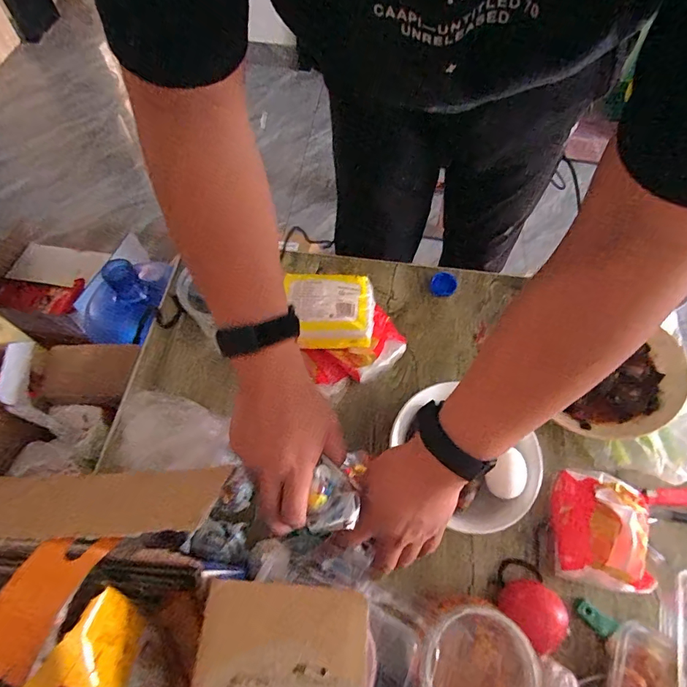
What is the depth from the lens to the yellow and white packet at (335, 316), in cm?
55.9
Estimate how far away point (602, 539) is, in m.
0.435
